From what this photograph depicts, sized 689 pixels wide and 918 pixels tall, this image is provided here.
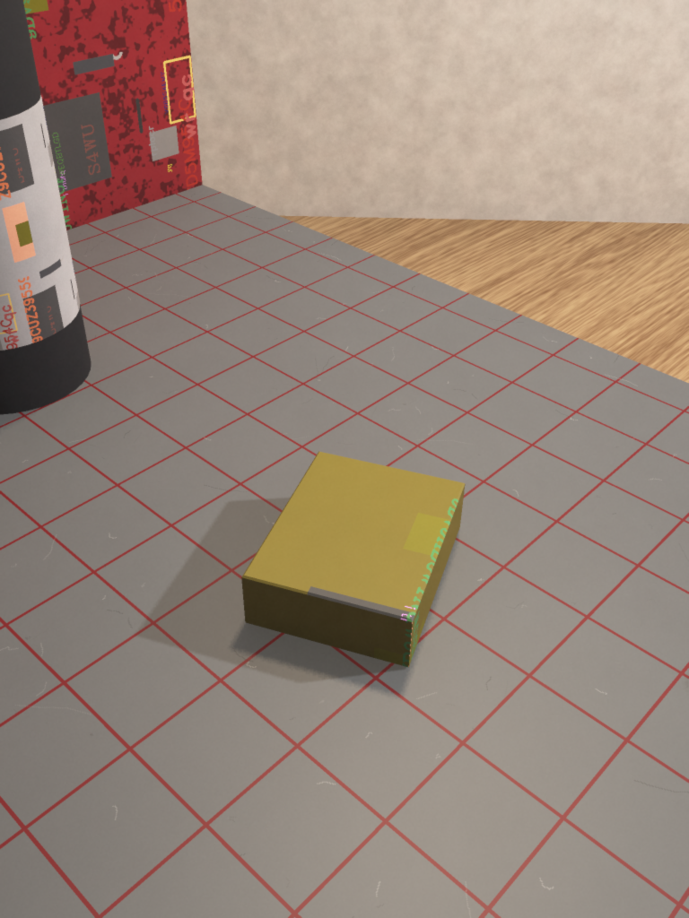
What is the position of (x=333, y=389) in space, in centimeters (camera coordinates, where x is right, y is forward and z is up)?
(-0.6, 52.4, 4.0)

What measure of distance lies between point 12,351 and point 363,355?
0.202 m

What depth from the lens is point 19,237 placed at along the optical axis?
17.73 inches

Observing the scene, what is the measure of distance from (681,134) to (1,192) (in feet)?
8.615

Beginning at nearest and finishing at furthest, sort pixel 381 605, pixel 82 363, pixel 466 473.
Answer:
1. pixel 381 605
2. pixel 466 473
3. pixel 82 363

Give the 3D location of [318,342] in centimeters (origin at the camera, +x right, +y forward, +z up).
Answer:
(-1.6, 56.6, 7.3)

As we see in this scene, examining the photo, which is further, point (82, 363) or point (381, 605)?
point (82, 363)

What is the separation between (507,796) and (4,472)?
0.957 feet

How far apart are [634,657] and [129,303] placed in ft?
1.304

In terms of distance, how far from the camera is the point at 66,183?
0.696 meters

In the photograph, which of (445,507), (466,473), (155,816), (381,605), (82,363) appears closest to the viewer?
(155,816)

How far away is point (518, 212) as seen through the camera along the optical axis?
2803 millimetres

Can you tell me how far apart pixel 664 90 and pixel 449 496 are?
8.418 feet

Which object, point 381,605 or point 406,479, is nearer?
point 381,605

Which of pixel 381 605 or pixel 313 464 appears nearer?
pixel 381 605

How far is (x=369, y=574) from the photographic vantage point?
14.37 inches

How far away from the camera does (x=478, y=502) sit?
1.459ft

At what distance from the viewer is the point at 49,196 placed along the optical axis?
1.514 ft

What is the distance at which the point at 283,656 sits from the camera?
0.367 metres

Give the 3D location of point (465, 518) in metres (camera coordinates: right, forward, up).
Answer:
(0.058, 0.435, -0.029)

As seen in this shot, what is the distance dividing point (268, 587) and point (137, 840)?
0.104 meters

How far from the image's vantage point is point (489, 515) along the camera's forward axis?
1.435 ft

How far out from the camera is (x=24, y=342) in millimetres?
480
